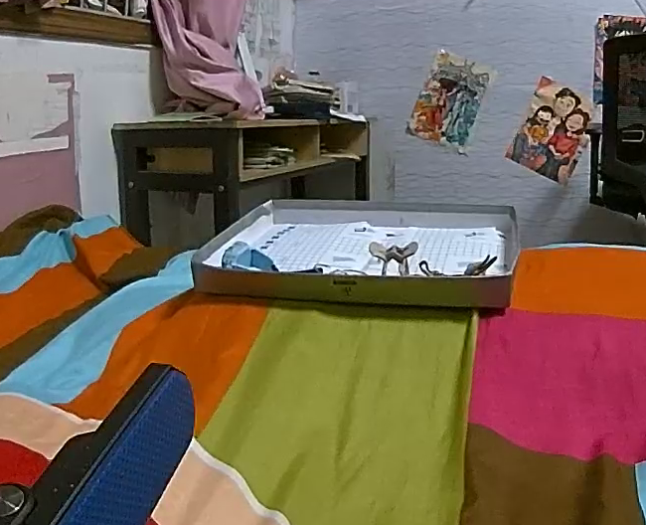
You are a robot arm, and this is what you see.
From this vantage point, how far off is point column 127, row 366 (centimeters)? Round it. 62 cm
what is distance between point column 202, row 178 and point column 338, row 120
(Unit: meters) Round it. 0.68 m
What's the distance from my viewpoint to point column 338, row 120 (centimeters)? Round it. 204 cm
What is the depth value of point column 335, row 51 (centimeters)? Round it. 255 cm
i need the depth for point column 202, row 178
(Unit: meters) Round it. 1.53 m
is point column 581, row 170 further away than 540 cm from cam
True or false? false
